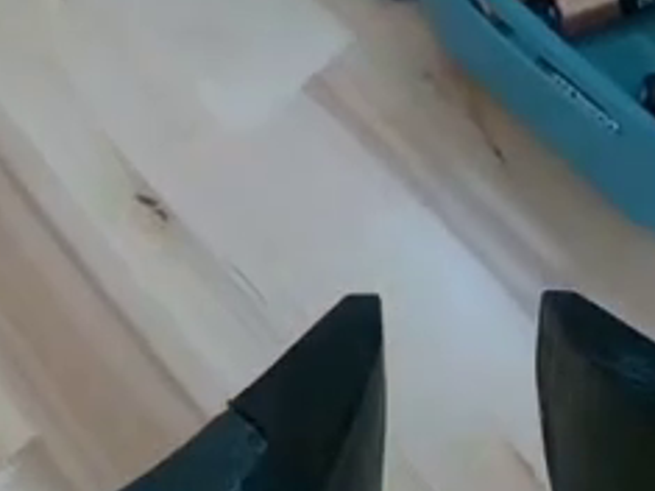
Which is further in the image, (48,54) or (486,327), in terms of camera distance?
(48,54)

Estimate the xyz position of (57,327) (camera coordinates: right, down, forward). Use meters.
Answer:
(-0.070, 0.021, 0.240)

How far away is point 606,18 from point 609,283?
0.229 feet

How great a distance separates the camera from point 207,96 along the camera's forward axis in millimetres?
253

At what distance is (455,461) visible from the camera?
21.9 cm

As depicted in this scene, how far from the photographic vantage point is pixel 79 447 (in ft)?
0.76

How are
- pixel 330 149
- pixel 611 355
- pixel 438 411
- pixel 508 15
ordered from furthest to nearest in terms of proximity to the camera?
pixel 330 149 → pixel 438 411 → pixel 508 15 → pixel 611 355

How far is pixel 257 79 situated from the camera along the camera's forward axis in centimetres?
25.2

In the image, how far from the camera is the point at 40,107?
25.7 centimetres

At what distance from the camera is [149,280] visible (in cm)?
24.0

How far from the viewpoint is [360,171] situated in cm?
24.1

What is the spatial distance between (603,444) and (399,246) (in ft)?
0.51

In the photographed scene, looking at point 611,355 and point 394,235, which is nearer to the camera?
point 611,355

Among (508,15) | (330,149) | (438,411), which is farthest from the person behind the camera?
(330,149)

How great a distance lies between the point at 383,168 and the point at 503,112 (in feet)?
0.12

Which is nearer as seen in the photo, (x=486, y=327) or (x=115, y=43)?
(x=486, y=327)

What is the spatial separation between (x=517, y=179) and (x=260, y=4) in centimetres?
9.0

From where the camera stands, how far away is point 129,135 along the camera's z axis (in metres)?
0.25

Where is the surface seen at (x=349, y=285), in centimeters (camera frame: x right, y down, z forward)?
(0.6, 1.0, 23.4)

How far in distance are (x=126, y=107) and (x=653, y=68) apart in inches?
5.70

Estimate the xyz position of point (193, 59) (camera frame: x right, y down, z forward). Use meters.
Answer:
(-0.038, -0.053, 0.256)

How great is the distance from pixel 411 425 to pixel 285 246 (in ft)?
0.18

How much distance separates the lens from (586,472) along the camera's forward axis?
86mm
